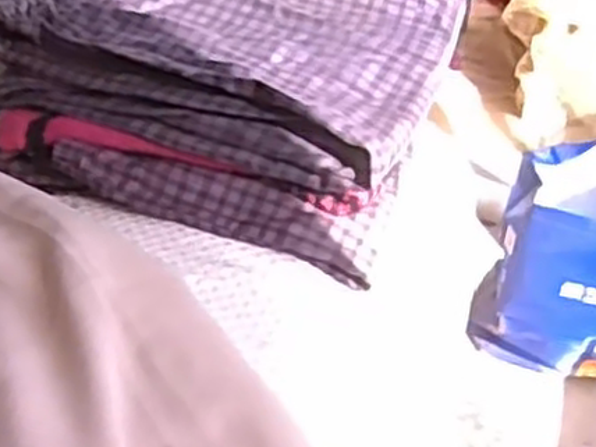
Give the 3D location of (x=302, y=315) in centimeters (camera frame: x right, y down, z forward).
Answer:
(0.2, 14.3, 143.7)

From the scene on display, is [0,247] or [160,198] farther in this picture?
[160,198]

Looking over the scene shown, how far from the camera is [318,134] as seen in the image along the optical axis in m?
0.555

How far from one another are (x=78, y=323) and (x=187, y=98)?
0.182 metres

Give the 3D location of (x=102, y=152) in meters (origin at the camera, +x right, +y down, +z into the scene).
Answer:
(-0.129, -0.046, 0.598)

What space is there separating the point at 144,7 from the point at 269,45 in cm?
10.6

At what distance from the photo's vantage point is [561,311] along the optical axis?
4.321 ft

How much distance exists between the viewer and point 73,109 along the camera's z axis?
60.6 centimetres

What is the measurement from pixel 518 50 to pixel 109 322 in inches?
77.51

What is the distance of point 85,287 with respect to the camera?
0.480 m

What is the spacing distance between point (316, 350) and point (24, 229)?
2.904 ft

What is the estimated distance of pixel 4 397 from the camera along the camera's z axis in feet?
1.372

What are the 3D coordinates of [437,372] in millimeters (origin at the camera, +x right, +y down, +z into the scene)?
(203, 224, 1404)

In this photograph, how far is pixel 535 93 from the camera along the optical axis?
2.077 metres

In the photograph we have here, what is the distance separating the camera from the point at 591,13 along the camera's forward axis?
2.143 meters

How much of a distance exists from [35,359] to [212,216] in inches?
6.90

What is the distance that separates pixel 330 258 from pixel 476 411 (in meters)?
0.842

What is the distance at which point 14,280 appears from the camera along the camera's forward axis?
49.8cm

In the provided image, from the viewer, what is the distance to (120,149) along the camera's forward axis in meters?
0.600
